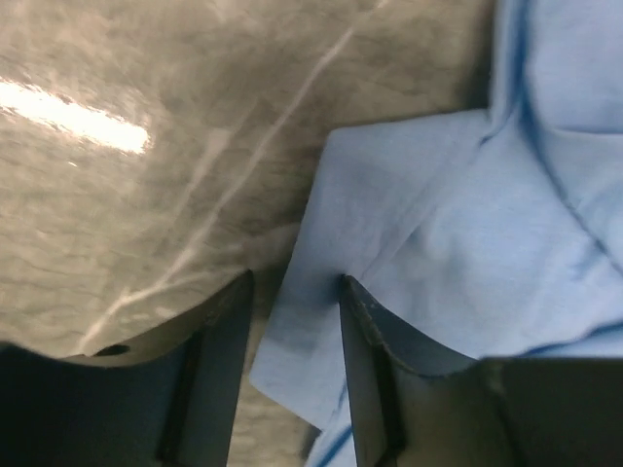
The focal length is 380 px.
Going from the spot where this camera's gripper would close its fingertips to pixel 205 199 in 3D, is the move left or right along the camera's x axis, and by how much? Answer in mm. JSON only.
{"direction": "left", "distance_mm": 30}

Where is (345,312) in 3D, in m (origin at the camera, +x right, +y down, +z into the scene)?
(0.012, 0.026, 0.129)

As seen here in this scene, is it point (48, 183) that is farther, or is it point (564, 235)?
point (564, 235)

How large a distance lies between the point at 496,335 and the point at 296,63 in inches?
6.32

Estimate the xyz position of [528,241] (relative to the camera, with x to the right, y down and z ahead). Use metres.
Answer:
(0.096, 0.003, 0.166)

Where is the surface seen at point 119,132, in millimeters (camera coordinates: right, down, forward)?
(-58, -32, 115)

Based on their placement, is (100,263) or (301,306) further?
(301,306)

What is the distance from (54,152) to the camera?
114 millimetres

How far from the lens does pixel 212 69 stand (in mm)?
112

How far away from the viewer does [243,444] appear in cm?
20.5

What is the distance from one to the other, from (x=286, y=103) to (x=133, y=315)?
0.330 feet

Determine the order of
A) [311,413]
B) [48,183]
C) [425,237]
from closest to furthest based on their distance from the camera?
1. [48,183]
2. [425,237]
3. [311,413]

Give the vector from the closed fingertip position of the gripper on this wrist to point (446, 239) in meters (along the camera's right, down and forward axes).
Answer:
(0.062, -0.016, 0.008)

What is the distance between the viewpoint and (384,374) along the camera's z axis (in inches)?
2.43

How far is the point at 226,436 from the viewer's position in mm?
107

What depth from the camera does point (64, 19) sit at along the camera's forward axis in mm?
99

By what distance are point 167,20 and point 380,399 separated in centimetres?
10.8

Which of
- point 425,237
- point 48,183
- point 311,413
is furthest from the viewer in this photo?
point 311,413

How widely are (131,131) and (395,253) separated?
0.347 ft

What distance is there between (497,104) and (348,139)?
5.4 centimetres

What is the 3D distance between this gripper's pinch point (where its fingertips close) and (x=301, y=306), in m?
0.02

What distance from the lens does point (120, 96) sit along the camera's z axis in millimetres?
111

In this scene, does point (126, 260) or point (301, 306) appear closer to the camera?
point (126, 260)

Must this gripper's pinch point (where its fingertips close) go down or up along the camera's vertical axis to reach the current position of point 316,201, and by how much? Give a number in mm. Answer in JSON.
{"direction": "up", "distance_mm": 30}

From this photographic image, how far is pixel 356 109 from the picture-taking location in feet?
0.42

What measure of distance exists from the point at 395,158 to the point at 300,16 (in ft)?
0.18

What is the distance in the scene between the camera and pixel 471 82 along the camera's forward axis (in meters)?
0.13
